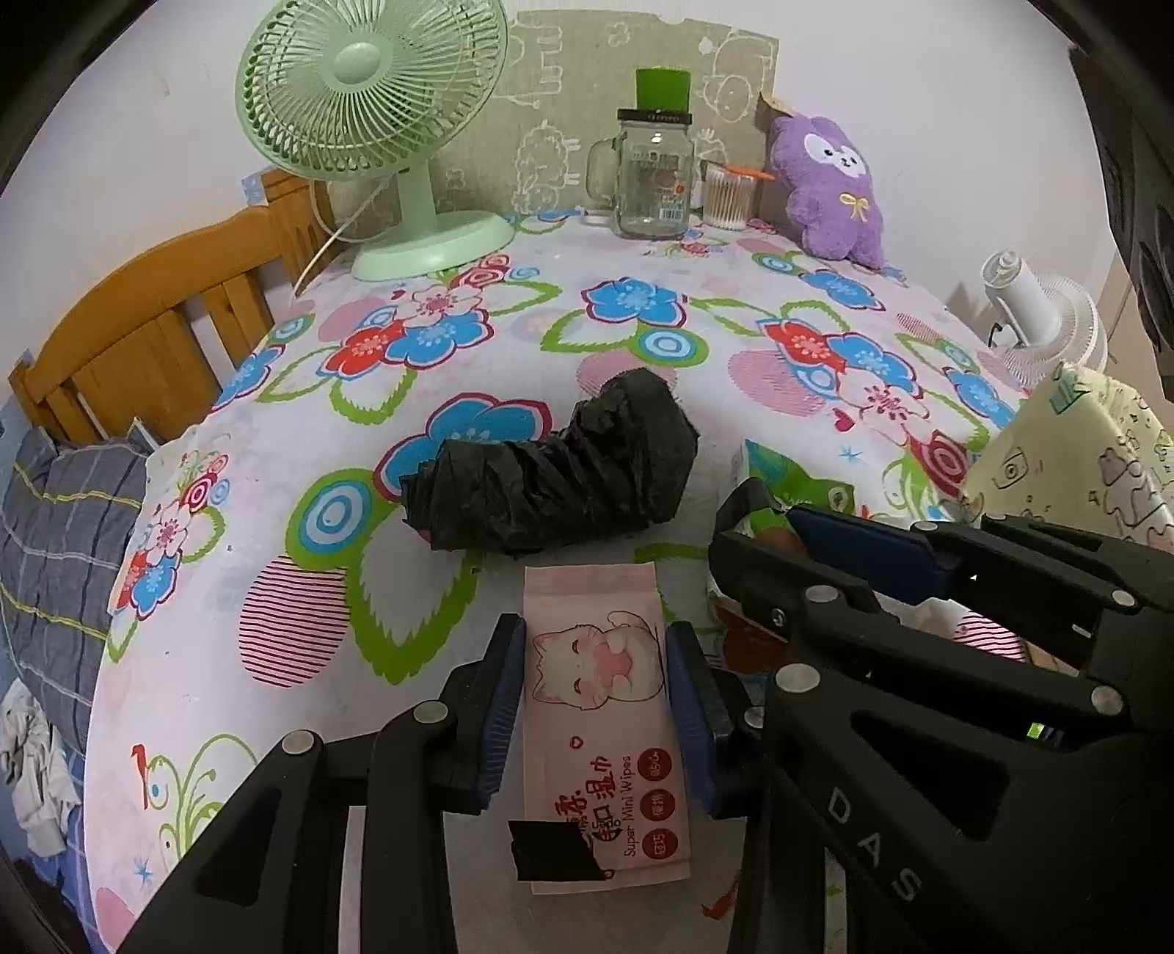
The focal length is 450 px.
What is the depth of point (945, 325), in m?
0.33
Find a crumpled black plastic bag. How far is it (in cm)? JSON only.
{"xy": [552, 478], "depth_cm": 15.3}
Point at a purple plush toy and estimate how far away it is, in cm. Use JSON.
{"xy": [828, 191], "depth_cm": 35.6}
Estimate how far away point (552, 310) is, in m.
0.29
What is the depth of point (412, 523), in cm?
14.8
